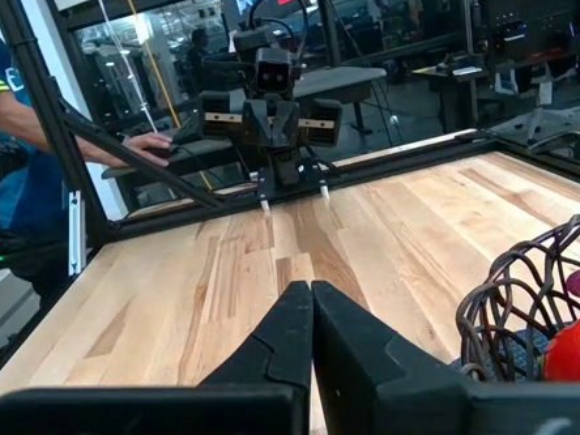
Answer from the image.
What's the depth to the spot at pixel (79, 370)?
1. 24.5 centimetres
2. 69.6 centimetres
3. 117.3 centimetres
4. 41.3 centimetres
4
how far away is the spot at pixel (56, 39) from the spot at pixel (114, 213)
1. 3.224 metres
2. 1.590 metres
1
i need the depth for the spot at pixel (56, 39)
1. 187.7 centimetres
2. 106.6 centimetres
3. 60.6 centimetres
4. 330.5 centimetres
4
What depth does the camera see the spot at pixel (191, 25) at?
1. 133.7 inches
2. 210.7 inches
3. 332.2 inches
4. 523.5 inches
1
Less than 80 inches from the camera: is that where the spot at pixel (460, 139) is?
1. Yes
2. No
1
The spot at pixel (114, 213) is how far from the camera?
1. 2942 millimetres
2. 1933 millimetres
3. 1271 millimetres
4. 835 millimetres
4
